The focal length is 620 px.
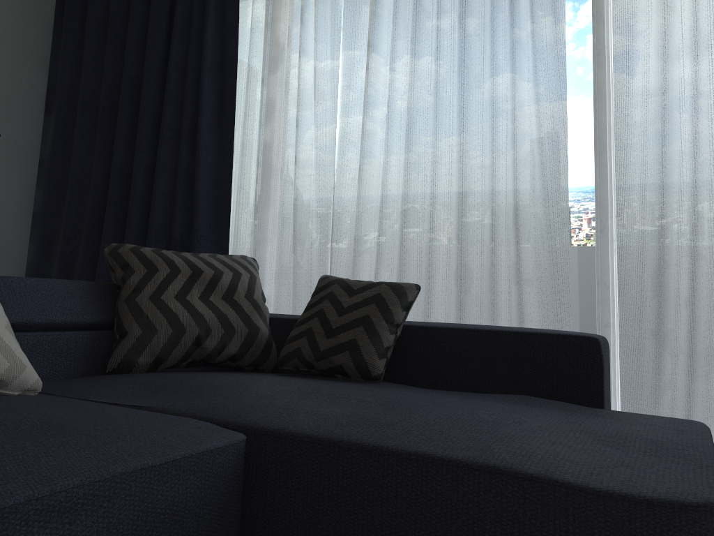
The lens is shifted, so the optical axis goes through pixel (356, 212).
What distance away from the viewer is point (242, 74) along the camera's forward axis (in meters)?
3.46

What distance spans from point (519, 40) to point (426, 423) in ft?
6.30

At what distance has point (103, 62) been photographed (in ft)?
12.9

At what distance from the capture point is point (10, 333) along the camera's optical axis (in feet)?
4.92

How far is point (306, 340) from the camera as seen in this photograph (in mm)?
2018

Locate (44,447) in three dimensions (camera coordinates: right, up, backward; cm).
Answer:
(-51, -38, -100)

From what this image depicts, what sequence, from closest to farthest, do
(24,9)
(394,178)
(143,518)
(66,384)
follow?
(143,518) < (66,384) < (394,178) < (24,9)

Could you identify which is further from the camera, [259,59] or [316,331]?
[259,59]

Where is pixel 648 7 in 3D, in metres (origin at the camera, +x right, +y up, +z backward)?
(1.17, 0.83, -2.48)

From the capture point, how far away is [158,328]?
1.98m

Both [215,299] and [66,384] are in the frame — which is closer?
[66,384]

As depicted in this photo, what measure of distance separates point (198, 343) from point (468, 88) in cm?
160

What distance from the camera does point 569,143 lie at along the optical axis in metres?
2.65

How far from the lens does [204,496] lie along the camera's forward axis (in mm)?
1119

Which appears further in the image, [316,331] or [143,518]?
[316,331]

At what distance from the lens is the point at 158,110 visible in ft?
11.9

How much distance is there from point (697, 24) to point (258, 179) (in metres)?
2.08

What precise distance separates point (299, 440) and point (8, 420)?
0.55 m

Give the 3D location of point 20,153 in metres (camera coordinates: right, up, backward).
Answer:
(-2.15, 0.38, -3.93)

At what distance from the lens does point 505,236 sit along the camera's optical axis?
2.64 meters

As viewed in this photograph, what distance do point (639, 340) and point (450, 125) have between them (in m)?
1.21

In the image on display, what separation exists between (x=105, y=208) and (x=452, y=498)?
318cm

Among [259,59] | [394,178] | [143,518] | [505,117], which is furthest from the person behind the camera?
[259,59]
